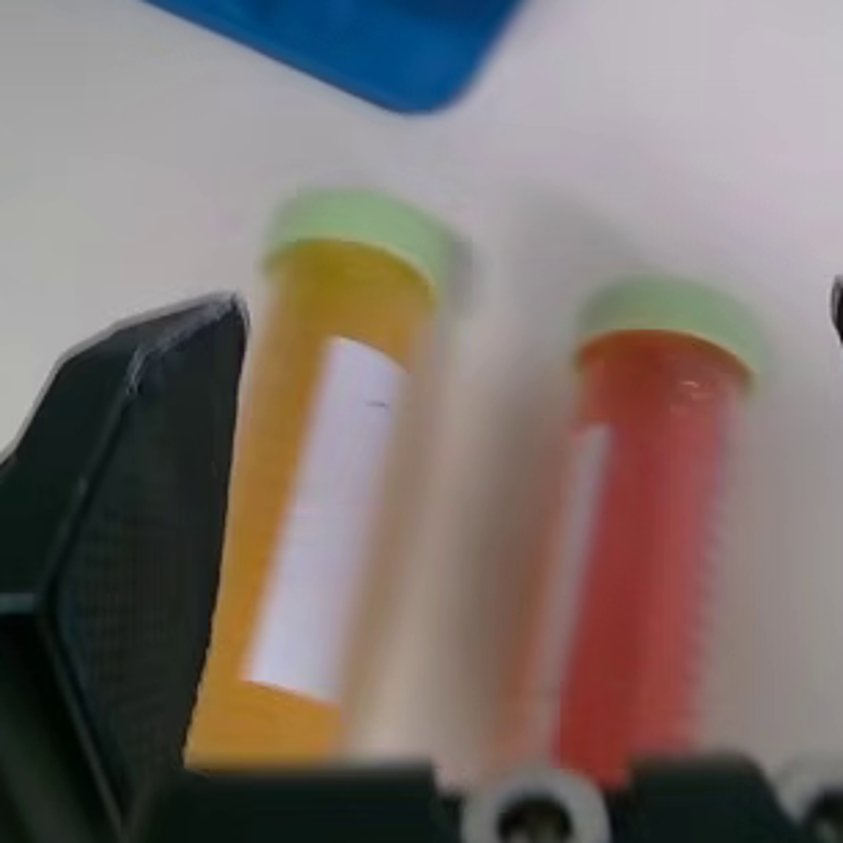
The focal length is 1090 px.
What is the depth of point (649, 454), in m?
0.18
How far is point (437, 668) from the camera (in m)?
0.18
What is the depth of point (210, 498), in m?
0.09
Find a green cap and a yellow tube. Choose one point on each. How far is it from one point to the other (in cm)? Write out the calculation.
Green cap: at (676, 306), depth ≈ 20.1 cm
Yellow tube: at (358, 259), depth ≈ 19.5 cm
Offset across the image ≈ 5.9 cm
Depth offset = 20.1 − 19.5 = 0.6 cm
Distance = √(offset across the image² + depth offset²) = √(5.9² + 0.6²) = 5.9 cm
